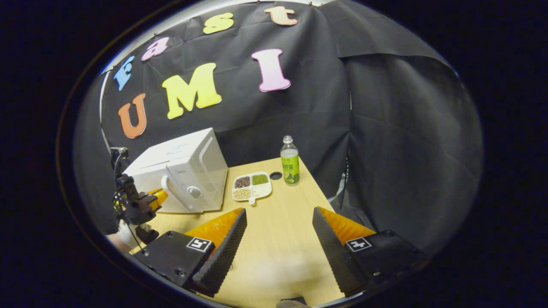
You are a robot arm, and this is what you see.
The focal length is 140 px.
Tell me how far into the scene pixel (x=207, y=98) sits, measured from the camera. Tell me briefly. The camera sees pixel (x=207, y=98) at a depth of 61.8 centimetres.
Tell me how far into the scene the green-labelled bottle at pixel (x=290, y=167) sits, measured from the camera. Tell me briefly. The camera sees the green-labelled bottle at pixel (x=290, y=167) at a depth of 45.3 centimetres.
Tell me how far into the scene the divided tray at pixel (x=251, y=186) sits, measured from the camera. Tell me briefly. The camera sees the divided tray at pixel (x=251, y=186) at a depth of 52.1 centimetres.
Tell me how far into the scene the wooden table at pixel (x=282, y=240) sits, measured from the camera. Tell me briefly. The camera sees the wooden table at pixel (x=282, y=240) at a depth of 30.6 centimetres.
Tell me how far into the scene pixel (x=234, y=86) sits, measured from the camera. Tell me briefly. The camera sees pixel (x=234, y=86) at a depth of 60.3 centimetres.
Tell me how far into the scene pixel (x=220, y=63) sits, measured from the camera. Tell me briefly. The camera sees pixel (x=220, y=63) at a depth of 52.2 centimetres.
